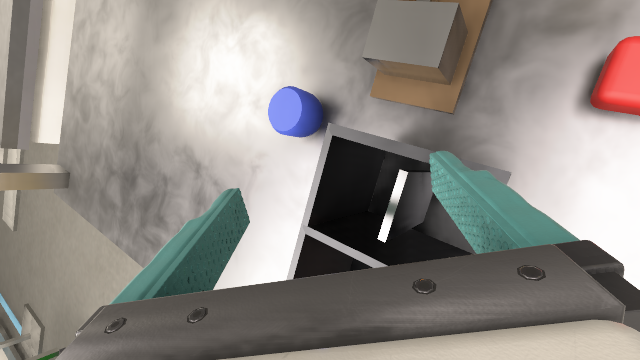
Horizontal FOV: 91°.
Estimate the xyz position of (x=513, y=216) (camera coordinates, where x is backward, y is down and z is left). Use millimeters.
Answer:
(-99, 12, -61)

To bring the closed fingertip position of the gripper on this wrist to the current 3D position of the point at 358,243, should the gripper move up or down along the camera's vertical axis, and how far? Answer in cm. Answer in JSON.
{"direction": "down", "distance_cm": 4.2}

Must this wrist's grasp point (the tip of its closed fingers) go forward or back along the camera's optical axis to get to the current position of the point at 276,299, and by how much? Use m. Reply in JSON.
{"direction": "back", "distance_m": 0.115}

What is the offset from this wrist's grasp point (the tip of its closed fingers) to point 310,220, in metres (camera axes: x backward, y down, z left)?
(-0.060, 0.026, 0.016)

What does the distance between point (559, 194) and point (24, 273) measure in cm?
442.8

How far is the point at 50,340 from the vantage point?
286.9cm

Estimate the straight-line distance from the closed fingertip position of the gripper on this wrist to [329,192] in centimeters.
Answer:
7.2

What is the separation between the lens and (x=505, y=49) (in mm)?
289

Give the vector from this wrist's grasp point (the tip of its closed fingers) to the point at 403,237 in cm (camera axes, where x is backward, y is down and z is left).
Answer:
(-9.9, 4.6, -6.7)

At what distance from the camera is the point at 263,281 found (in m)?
0.449

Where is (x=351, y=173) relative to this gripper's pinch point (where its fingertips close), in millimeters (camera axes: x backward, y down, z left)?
(-95, -11, -20)

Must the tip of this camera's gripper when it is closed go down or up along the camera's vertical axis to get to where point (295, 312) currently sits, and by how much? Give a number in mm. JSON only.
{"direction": "down", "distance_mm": 22}

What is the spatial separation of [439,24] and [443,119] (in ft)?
0.315

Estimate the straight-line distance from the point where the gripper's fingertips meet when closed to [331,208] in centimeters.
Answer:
8.6

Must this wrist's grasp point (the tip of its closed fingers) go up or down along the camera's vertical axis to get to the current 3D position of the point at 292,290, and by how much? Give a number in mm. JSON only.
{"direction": "down", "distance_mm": 20}

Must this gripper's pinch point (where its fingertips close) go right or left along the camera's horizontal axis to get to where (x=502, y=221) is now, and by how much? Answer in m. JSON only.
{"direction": "right", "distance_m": 0.049}

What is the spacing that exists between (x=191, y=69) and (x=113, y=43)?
0.885ft

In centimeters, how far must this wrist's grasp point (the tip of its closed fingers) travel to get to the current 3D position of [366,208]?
16.3

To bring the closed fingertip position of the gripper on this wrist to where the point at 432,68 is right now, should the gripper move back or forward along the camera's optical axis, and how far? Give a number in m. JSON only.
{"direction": "forward", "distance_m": 0.075}

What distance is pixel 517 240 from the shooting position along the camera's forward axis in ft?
0.294
